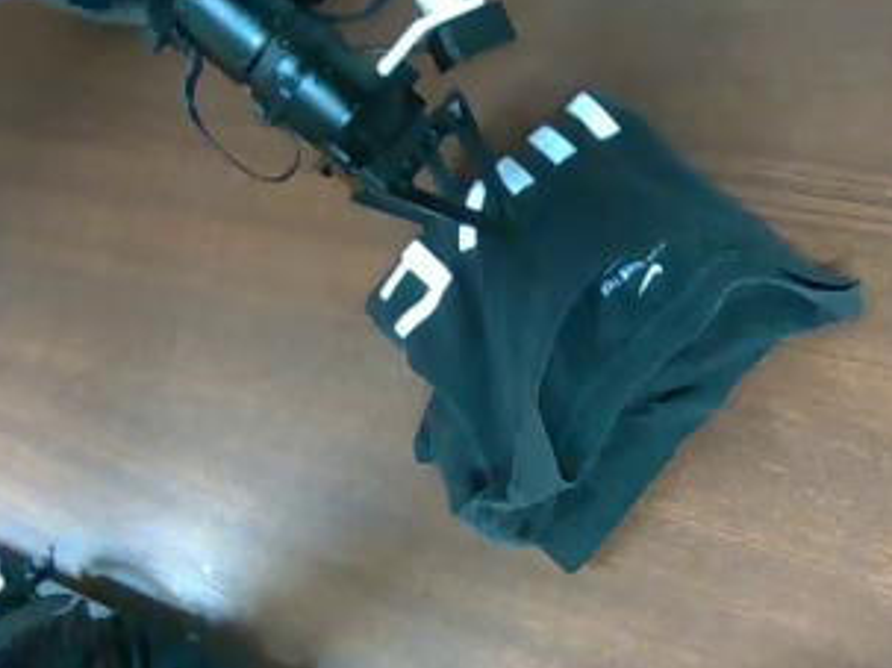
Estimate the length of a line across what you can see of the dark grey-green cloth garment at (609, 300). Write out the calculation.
Real span ≈ 21.7 cm
Opposite edges: (433, 460), (726, 196)
Span in pixels = √((726 − 433)² + (460 − 196)²) = 394 px
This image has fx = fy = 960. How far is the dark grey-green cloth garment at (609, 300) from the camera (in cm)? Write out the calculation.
Distance from the camera = focal length × real span ÷ span in pixels = 960 × 21.7 ÷ 394 = 52.9 cm
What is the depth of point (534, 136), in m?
0.57
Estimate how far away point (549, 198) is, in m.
0.53
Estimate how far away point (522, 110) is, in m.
0.63
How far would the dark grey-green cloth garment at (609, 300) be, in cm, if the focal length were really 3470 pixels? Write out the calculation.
Distance from the camera = focal length × real span ÷ span in pixels = 3470 × 21.7 ÷ 394 = 191.1 cm
